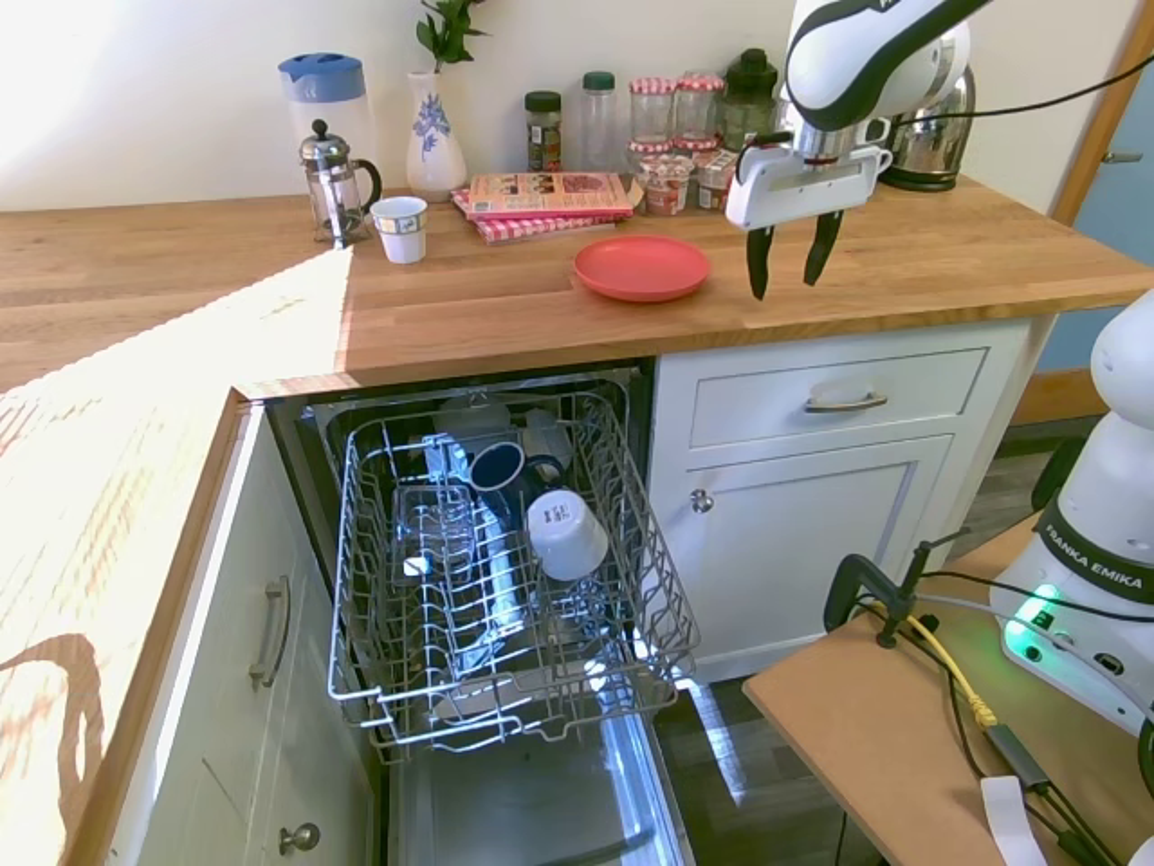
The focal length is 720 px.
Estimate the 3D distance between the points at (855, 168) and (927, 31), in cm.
27.9
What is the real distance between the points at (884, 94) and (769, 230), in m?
0.213
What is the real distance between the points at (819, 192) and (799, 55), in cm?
21.5
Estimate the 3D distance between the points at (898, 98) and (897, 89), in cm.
1.4
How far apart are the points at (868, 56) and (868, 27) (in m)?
0.021
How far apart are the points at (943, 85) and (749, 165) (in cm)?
18.7
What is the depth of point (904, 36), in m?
0.557
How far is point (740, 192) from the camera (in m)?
0.771
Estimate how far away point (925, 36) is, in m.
0.550
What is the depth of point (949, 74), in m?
0.649
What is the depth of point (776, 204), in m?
0.791
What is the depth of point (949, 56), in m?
0.636
